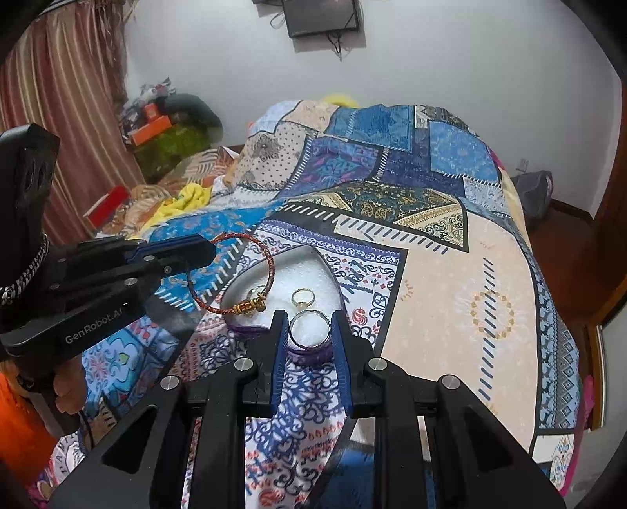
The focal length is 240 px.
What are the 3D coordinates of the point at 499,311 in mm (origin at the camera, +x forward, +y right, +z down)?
(177, 191, 52)

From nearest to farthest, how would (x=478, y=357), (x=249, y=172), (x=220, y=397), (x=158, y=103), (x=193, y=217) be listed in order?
1. (x=220, y=397)
2. (x=478, y=357)
3. (x=193, y=217)
4. (x=249, y=172)
5. (x=158, y=103)

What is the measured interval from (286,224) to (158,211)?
537 mm

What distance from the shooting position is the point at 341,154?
54.9cm

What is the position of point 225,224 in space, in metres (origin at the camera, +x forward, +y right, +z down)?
(0.329, -0.112, -0.049)

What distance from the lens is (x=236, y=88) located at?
130.5 centimetres

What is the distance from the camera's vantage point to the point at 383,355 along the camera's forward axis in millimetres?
173

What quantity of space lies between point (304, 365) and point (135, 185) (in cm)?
200.3

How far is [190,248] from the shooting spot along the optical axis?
142 millimetres

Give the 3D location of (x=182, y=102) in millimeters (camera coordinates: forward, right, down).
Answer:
(1237, -835, -1067)

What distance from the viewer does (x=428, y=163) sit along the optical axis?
51.6 centimetres

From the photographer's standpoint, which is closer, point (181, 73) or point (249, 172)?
point (249, 172)

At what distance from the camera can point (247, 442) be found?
0.432 ft

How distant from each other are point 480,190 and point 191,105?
1.71 meters

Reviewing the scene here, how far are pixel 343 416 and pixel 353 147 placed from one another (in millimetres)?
582

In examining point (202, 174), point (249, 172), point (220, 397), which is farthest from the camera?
point (202, 174)

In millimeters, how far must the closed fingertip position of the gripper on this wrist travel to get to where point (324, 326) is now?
47

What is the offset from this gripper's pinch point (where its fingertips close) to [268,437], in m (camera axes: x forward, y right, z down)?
(0.004, -0.027, 0.087)

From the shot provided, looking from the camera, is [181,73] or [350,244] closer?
[350,244]

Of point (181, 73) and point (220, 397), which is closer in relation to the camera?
point (220, 397)

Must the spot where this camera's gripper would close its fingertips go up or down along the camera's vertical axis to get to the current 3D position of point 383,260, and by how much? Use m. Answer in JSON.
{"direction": "up", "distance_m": 0.035}

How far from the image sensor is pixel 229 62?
3.786 ft

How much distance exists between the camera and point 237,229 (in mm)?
320

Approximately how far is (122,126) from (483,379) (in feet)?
7.39

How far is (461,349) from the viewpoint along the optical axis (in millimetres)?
164

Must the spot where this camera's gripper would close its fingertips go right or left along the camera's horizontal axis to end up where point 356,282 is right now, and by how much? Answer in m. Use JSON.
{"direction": "right", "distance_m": 0.048}

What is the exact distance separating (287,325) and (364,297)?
120mm
